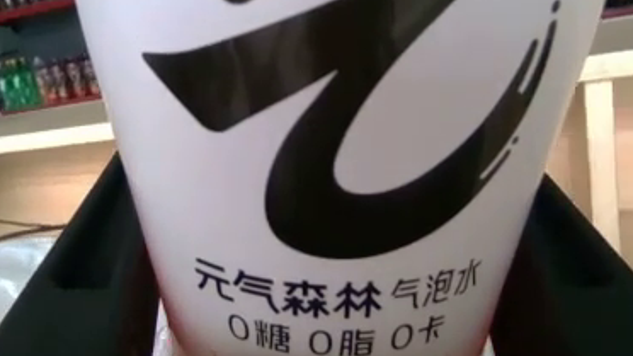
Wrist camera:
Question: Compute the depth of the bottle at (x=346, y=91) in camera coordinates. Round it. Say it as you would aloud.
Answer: six centimetres

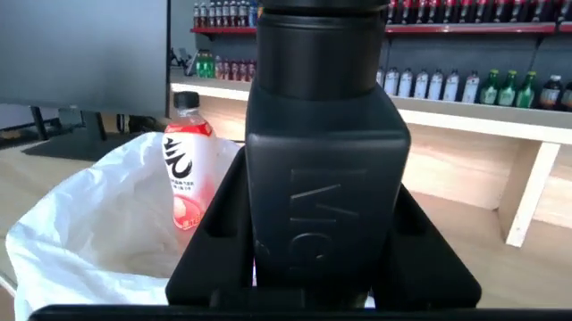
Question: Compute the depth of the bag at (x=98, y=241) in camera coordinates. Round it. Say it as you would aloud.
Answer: thirty-three centimetres

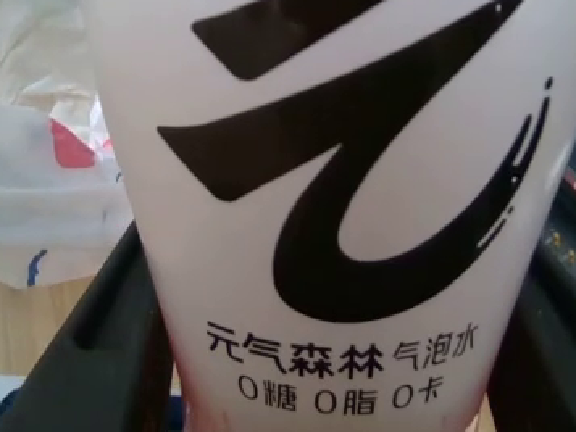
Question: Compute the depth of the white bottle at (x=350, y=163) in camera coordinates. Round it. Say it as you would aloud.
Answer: six centimetres

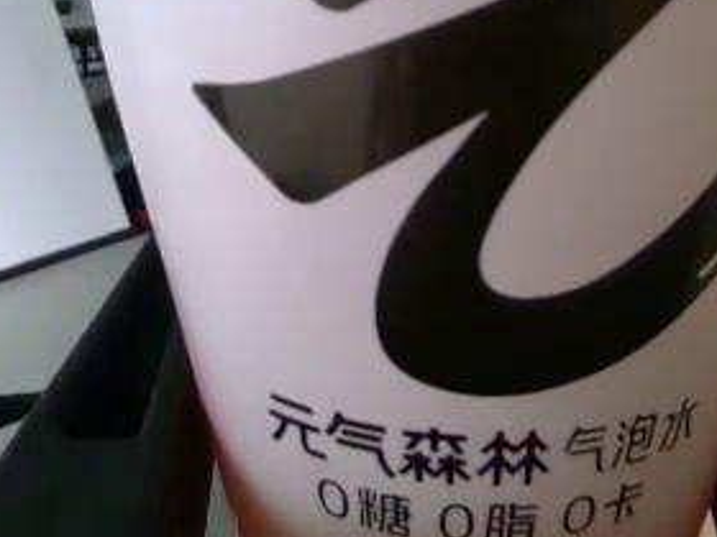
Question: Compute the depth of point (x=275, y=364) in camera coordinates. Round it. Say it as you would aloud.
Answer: seven centimetres

